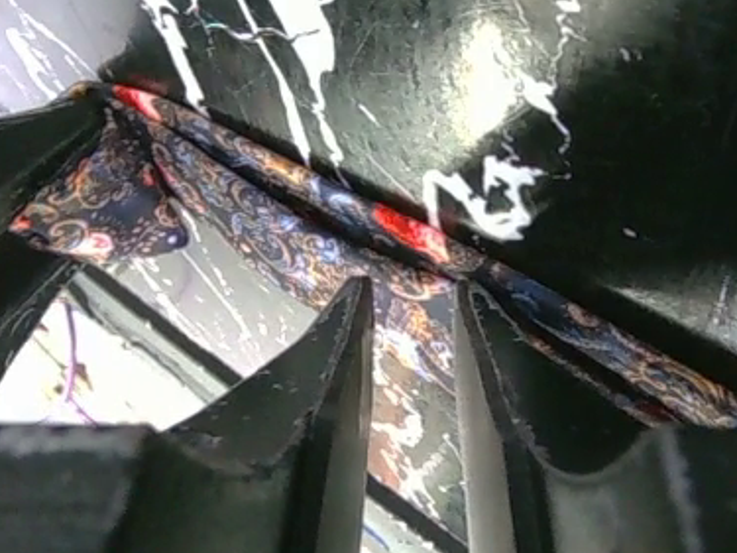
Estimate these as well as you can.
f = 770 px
The distance separating the patterned fabric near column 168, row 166 from the fingertips is 9.4 centimeters.
